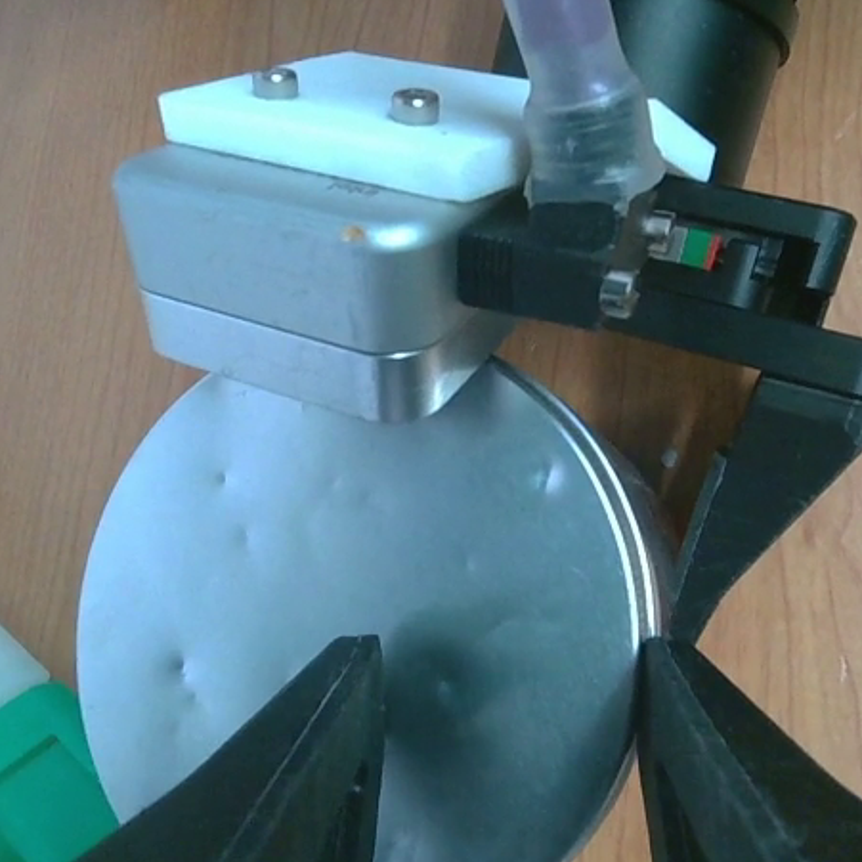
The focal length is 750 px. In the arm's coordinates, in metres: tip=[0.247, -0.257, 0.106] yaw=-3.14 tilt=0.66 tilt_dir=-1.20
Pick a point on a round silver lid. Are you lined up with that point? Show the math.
Round silver lid: pixel (276, 526)
Going straight down, the gripper lands at: (514, 686)
Error right in the picture ≈ -0.033 m
Error up in the picture ≈ 0.020 m
Picture right, in the arm's axes = (cos(yaw), sin(yaw)) = (cos(-3.14), sin(-3.14)) = (-1.000, -0.002)
Picture up, in the arm's axes = (-sin(yaw), cos(yaw)) = (0.002, -1.000)
Move = error right · picture right + error up · picture up = -0.033 · (-1.000, -0.002) + 0.020 · (0.002, -1.000) = (0.033, -0.020) m
New position = tip + move = (0.247, -0.257) + (0.033, -0.020) = (0.280, -0.277) m
Distance to move = √(0.033² + (-0.020)²) = 0.039 m
Lined up (within 0.02 m)? 0.039 ≥ 0.02, so no
